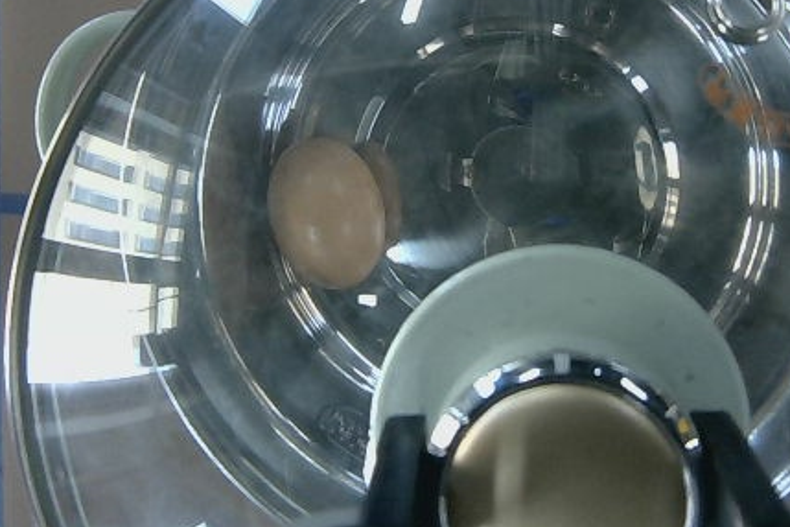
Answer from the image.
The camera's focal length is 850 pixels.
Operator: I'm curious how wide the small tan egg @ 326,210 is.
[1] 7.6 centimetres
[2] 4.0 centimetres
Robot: 2
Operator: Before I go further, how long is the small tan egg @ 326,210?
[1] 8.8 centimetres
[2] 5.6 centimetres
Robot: 2
